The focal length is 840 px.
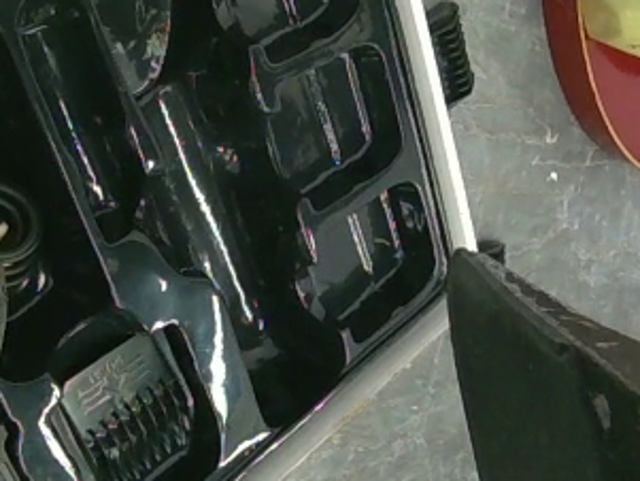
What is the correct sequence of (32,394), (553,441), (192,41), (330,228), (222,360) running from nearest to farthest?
1. (553,441)
2. (32,394)
3. (192,41)
4. (222,360)
5. (330,228)

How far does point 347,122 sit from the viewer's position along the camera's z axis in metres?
0.331

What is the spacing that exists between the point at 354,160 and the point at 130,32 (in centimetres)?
11.7

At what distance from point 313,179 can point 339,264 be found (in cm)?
3.8

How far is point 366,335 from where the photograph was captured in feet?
1.146

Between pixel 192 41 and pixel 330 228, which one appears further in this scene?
pixel 330 228

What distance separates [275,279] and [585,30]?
28.5 cm

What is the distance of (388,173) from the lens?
1.122 ft

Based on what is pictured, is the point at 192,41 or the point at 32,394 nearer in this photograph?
the point at 32,394

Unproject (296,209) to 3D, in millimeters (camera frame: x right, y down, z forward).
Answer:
(-9, -12, 315)

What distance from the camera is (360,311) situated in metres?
0.352

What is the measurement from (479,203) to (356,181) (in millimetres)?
154

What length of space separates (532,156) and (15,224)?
33.4cm

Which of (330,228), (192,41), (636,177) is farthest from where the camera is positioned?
(636,177)

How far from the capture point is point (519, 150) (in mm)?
492

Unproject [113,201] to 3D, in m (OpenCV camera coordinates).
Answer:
(-0.066, -0.013, 0.261)

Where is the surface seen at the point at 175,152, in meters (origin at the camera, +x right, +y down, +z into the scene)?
(-0.049, -0.030, 0.275)

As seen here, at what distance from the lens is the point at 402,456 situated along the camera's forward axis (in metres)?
0.468

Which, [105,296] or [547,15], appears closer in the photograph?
[105,296]

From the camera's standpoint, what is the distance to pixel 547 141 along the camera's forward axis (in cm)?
51.0

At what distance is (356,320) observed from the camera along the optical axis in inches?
13.73

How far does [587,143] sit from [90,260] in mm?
378

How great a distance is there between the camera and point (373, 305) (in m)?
0.358
